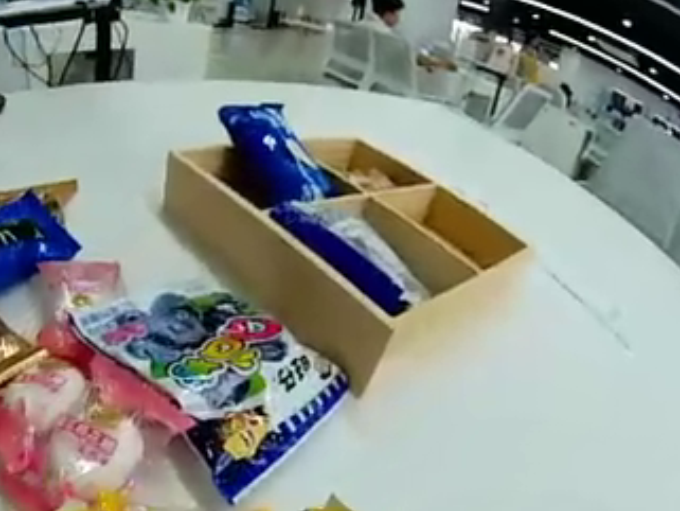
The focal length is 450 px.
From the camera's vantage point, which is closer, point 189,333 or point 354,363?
point 189,333

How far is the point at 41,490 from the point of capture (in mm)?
107

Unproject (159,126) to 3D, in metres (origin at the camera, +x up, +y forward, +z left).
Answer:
(0.153, 0.466, 0.196)

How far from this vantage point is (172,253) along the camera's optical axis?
0.872ft

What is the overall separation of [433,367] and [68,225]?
252 millimetres

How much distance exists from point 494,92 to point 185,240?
11.650ft

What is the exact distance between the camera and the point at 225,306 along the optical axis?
0.212 metres

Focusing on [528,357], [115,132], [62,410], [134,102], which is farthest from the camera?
[134,102]

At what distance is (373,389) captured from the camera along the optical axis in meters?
0.220

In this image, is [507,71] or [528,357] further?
[507,71]

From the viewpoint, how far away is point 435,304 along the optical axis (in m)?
0.218

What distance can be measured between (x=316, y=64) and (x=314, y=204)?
182.11 inches

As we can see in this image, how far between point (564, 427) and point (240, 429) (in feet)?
0.675

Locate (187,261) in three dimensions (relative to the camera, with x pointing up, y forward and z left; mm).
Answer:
(-3, 263, 93)

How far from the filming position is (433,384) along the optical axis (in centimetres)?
23.6

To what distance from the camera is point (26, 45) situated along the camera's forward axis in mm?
1228

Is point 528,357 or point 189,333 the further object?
point 528,357

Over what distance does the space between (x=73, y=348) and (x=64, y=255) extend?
0.074m

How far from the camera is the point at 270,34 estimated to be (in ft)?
15.138

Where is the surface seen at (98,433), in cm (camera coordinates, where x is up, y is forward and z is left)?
(-5.9, 12.4, 7.8)

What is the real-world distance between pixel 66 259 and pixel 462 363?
0.779ft

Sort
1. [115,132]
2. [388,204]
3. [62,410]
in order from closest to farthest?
[62,410]
[388,204]
[115,132]

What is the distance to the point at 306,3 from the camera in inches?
185.42
